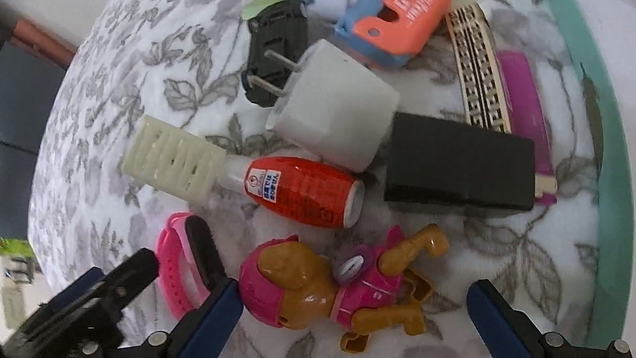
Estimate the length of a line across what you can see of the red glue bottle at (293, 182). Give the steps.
Physical size: about 3.0 cm
Opposite edges: (285, 216), (300, 158)
Size in the image = sqrt((300 - 285)^2 + (216 - 158)^2) = 60 px
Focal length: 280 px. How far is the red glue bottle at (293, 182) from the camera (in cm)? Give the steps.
Depth = focal length * physical size / size in the image = 280 * 3.0 / 60 = 14.0 cm
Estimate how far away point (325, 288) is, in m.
0.118
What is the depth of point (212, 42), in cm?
21.2
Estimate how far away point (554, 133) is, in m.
0.136
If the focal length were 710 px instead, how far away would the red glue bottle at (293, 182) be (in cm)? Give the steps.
Depth = focal length * physical size / size in the image = 710 * 3.0 / 60 = 35.5 cm
